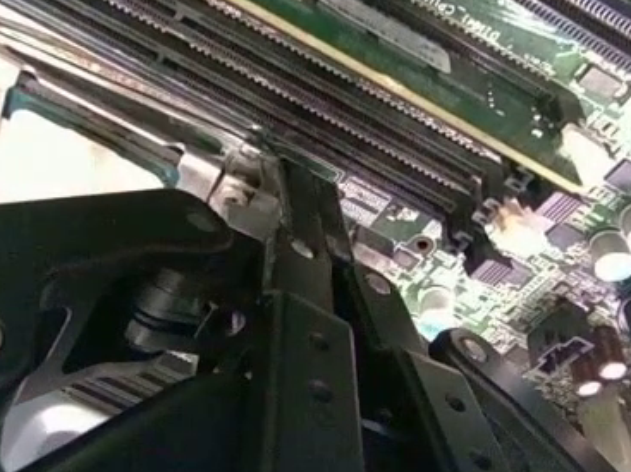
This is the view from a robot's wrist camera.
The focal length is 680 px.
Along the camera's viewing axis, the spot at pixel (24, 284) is 7.7 cm out.
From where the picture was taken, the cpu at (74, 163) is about 15.6 cm away.
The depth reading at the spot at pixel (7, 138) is 15.4 cm.
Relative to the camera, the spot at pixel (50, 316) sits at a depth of 8.7 cm.
